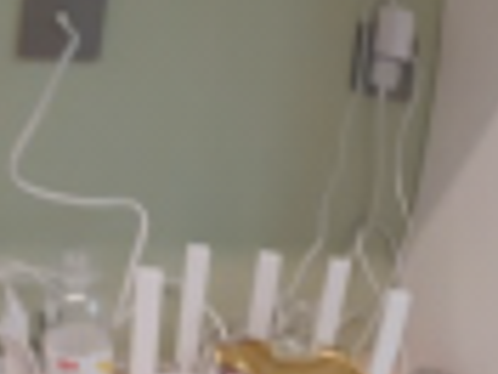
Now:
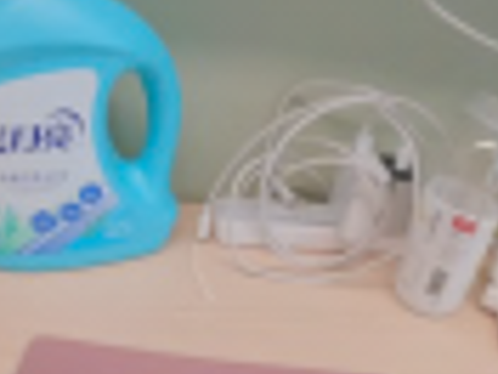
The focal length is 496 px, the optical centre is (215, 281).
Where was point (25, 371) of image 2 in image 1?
out of view
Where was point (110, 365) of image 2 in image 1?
out of view
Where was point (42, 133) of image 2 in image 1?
out of view
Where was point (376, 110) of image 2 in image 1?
[30, 276]
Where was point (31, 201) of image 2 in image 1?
out of view
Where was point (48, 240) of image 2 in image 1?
out of view
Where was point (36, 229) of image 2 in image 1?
out of view
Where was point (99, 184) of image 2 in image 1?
out of view
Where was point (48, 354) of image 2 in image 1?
out of view
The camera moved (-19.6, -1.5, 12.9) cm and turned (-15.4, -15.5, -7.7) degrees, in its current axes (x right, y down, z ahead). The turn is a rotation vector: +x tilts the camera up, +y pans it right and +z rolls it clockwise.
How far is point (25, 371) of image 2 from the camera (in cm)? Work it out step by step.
In image 1: out of view, so can't triangulate
Estimated depth ≈ 31.4 cm
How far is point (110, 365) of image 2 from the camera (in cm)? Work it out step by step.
In image 1: out of view, so can't triangulate
Estimated depth ≈ 32.7 cm
